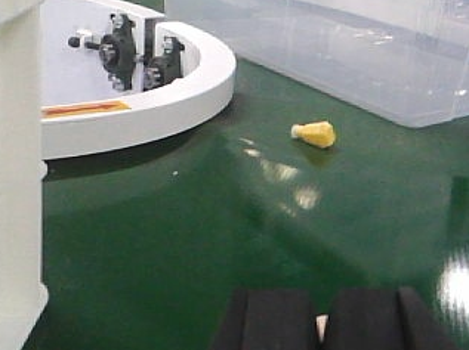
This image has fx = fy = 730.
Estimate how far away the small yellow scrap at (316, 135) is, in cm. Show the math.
Physical size ≈ 4.4 cm
Edge pixels: (292, 135), (335, 135)
Apparent size = 335 − 292 = 43 px
Depth = focal length × physical size / apparent size = 730 × 4.4 / 43 = 74.7 cm
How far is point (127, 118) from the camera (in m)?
0.62
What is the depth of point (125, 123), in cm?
62.3
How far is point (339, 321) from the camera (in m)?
0.11
